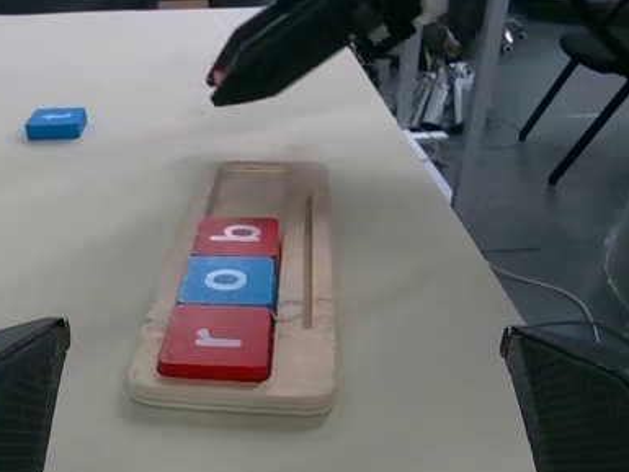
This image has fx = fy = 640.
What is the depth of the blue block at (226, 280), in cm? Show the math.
Real span ≈ 3.0 cm
Opposite edges: (184, 279), (275, 283)
Apparent span = sqrt((275 - 184)^2 + (283 - 279)^2) = 91 px
Depth = focal length * real span / apparent span = 640 * 3.0 / 91 = 21.1 cm
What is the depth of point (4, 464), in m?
0.074
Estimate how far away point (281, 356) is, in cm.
18.6
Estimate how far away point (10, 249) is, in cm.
25.5
